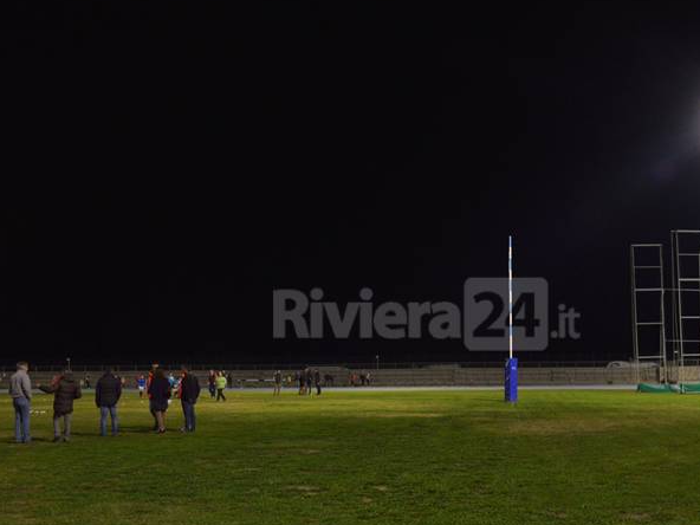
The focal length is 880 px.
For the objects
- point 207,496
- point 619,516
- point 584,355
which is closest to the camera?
point 619,516

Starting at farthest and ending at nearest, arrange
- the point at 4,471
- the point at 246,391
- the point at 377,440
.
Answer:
the point at 246,391 → the point at 377,440 → the point at 4,471

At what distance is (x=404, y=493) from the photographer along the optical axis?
36.4 ft

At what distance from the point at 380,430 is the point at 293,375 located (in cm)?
4183

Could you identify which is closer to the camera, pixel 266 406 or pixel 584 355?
pixel 266 406

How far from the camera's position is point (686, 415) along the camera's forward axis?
23.7 metres

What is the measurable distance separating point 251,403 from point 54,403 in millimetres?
17172

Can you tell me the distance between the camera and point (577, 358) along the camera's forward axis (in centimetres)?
7060

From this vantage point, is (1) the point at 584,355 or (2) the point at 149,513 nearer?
(2) the point at 149,513

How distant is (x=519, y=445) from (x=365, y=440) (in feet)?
10.9

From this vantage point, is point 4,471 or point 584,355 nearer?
point 4,471

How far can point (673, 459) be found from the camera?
548 inches

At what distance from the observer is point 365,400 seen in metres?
37.1

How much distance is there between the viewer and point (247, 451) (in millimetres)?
16478

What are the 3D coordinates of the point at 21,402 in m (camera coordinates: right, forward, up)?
(-6.69, 18.62, -2.90)

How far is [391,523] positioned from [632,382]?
5068 cm

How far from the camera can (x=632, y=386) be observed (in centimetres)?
5297

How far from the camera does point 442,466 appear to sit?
13.7m

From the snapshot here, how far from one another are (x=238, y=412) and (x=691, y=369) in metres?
39.5

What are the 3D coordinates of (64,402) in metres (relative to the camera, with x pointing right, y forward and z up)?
(-6.03, 19.18, -3.00)

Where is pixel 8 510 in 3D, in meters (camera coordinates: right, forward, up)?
(-3.94, 10.49, -2.89)

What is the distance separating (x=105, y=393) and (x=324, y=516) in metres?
12.2

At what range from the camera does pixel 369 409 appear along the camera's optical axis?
29.6m
